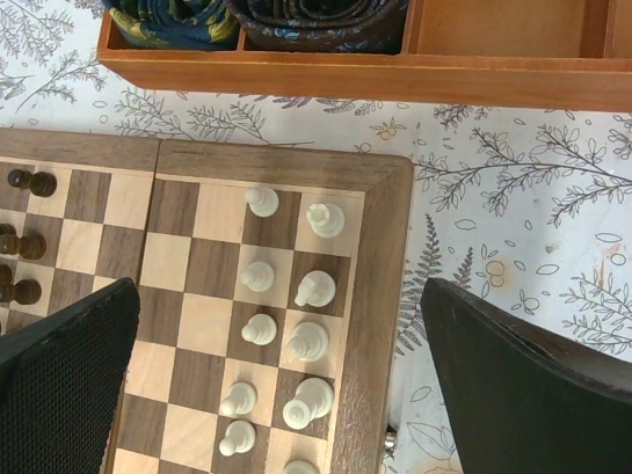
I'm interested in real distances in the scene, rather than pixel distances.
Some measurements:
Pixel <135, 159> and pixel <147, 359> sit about 5 inches from each other.
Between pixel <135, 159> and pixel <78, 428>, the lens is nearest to pixel <78, 428>.
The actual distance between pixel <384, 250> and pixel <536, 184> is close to 3 inches.
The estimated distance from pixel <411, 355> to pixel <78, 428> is 8 inches.
